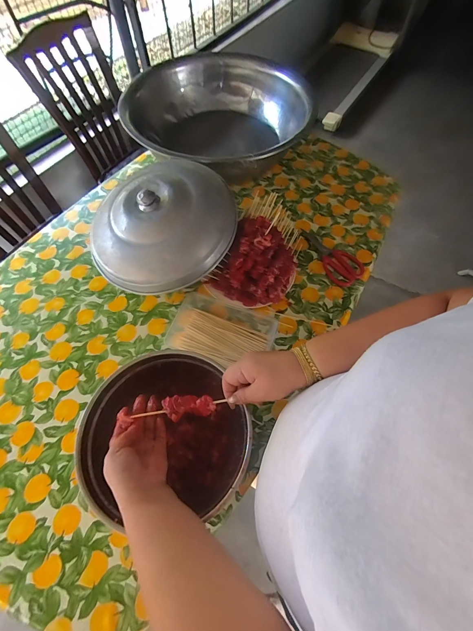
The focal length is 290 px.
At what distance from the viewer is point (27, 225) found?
123.5cm

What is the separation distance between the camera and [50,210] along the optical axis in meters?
1.287

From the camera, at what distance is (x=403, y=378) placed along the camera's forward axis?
21.5cm

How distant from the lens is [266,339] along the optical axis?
69.5 centimetres

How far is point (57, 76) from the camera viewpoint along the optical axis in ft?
3.799

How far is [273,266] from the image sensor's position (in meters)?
0.719

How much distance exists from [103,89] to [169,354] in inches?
58.60

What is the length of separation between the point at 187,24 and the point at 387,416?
2464 mm

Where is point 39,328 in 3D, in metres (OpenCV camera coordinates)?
(-0.485, 0.033, 0.709)

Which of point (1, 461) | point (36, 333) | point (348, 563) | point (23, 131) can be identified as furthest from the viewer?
point (23, 131)

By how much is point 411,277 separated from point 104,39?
2.038m

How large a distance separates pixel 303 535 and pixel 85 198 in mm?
1041

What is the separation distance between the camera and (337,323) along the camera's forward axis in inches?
28.65

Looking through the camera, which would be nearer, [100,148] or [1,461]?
[1,461]

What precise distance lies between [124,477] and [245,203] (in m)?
0.812

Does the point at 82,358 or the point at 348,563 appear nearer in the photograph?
the point at 348,563

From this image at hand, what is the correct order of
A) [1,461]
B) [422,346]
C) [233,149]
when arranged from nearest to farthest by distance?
[422,346]
[1,461]
[233,149]

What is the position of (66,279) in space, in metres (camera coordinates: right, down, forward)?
(-0.458, -0.096, 0.774)

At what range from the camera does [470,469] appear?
0.154 meters

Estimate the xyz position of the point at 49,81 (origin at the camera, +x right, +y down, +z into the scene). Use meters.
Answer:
(-0.738, -0.922, 1.134)

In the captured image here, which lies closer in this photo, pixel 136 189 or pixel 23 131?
pixel 136 189

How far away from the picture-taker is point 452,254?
6.115 ft

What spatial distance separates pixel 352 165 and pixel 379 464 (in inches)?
43.49
